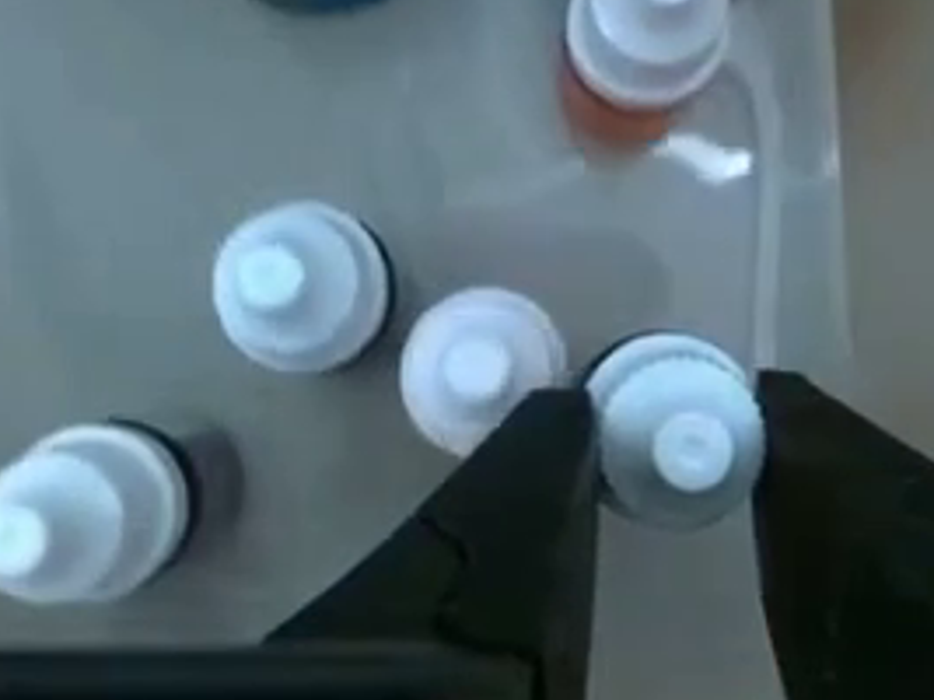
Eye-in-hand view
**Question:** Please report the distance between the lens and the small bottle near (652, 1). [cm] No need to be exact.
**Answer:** 11 cm

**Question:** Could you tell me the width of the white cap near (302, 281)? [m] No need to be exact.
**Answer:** 0.02 m

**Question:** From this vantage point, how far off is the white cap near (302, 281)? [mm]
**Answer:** 120 mm

